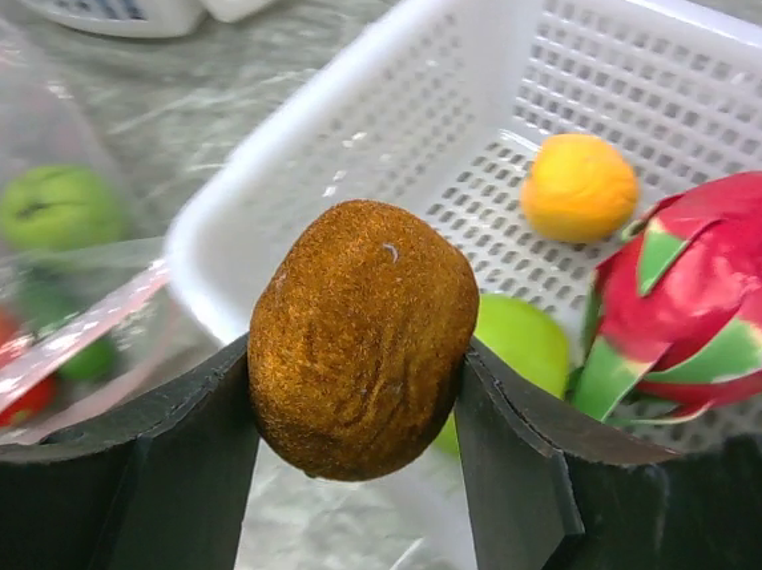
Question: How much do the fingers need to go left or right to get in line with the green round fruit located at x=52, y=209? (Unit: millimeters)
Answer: Left 196 millimeters.

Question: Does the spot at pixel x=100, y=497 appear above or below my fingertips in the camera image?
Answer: Below.

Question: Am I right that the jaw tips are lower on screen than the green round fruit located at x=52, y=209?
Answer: Yes.

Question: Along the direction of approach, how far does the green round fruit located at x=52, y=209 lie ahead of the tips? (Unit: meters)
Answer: 0.154 meters.

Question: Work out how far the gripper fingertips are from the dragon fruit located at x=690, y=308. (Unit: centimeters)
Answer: 14.3 centimeters.

